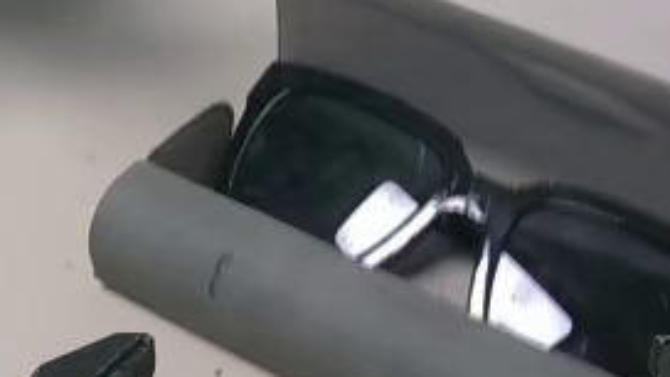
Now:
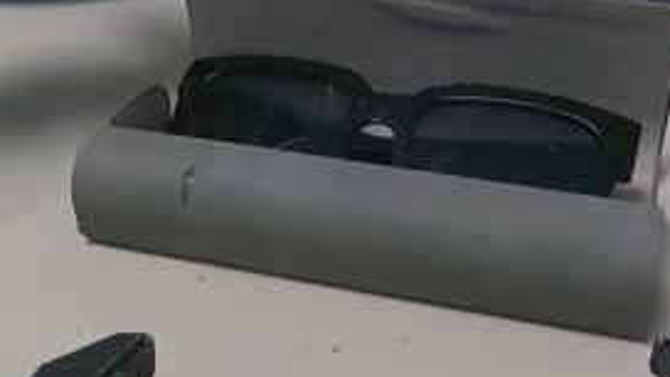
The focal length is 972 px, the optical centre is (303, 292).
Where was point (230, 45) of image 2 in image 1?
[318, 56]
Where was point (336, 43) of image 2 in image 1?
[442, 85]
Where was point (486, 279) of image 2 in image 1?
out of view
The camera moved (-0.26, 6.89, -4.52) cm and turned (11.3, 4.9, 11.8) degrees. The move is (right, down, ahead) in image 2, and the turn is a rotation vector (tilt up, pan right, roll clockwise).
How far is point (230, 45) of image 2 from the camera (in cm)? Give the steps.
Match in image 1: (318, 56)
Lens distortion: small
Corrected for the turn = (318, 56) rotated by (-11.3, -4.9, -11.8) degrees = (208, 261)
Disparity in y = 261 − 45 = 216 px
Pixels from centre = 261 − 292 = -31 px
Depth = (focal length × move down − pixels from centre × move ahead) / disparity = (972 × 6.89 − (-31) × (-4.52)) / 216 = (6697.08 − 140.12) / 216 = 6556.96 / 216 = 30.4 cm
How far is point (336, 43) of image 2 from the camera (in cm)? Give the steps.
Match in image 1: (442, 85)
Lens distortion: small
Corrected for the turn = (442, 85) rotated by (-11.3, -4.9, -11.8) degrees = (332, 265)
Disparity in y = 265 − 43 = 222 px
Pixels from centre = 265 − 292 = -27 px
Depth = (focal length × move down − pixels from centre × move ahead) / disparity = (972 × 6.89 − (-27) × (-4.52)) / 222 = (6697.08 − 122.04) / 222 = 6575.04 / 222 = 29.6 cm
